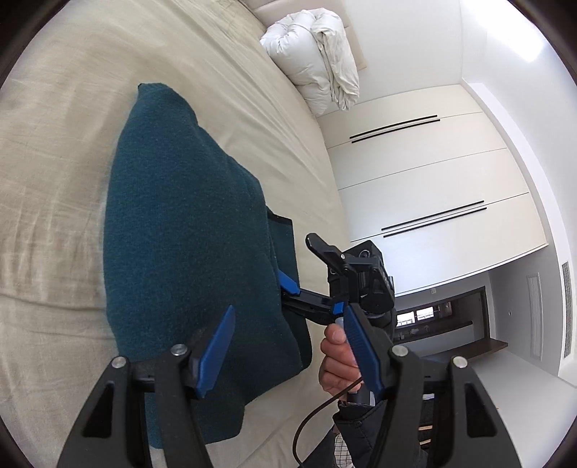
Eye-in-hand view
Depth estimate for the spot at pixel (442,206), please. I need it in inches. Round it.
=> 55 in
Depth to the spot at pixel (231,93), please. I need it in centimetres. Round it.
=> 32 cm
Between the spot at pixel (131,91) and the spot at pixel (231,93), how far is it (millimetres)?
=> 240 mm
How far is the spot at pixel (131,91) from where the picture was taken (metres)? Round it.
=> 0.13 m
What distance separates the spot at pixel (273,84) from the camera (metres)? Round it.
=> 0.61 m
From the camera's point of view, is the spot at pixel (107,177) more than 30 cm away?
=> No
